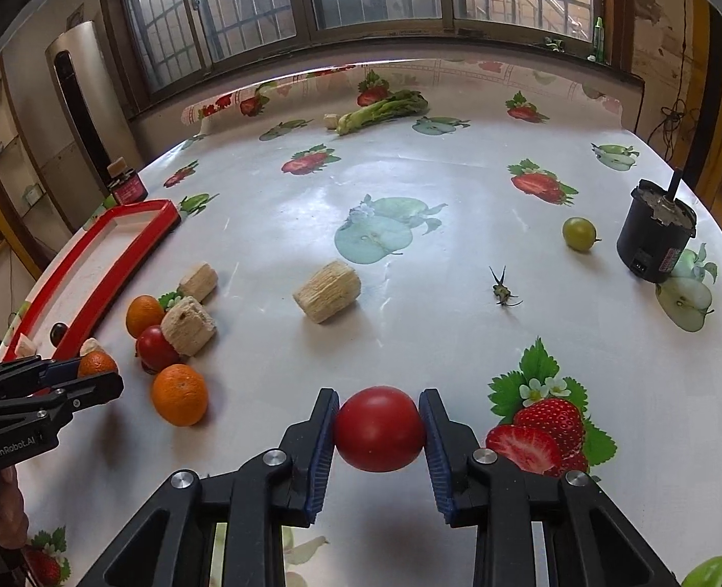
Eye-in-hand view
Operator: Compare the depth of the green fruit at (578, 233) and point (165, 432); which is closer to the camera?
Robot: Point (165, 432), by the look of it.
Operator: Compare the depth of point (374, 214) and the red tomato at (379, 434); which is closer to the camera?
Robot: The red tomato at (379, 434), by the look of it.
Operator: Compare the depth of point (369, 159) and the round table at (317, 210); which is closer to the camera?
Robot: The round table at (317, 210), by the look of it.
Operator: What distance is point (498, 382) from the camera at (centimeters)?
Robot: The camera is 14.9 cm from point (498, 382).
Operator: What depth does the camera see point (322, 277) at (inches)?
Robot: Its depth is about 7.3 in.
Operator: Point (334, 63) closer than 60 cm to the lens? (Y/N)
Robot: N.
